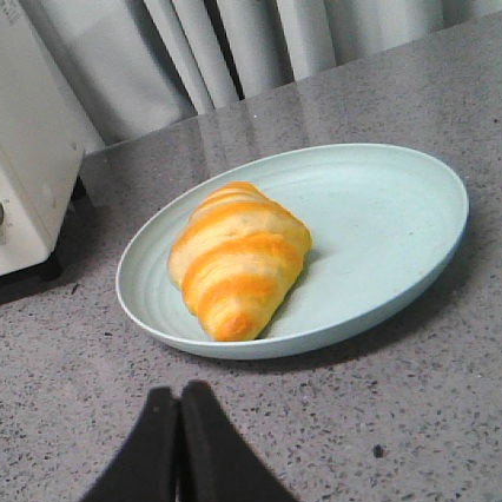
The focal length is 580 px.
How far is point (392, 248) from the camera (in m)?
0.316
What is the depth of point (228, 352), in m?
0.267
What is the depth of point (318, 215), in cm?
37.2
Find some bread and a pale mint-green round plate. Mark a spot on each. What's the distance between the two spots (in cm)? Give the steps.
Bread: at (238, 253), depth ~ 30.0 cm
Pale mint-green round plate: at (382, 206), depth ~ 35.3 cm
Offset in the image plane ~ 9.7 cm
Depth offset = 35.3 - 30.0 = 5.3 cm
Total distance = sqrt(offset in the image plane**2 + depth offset**2) = sqrt(9.7**2 + 5.3**2) = 11.1 cm
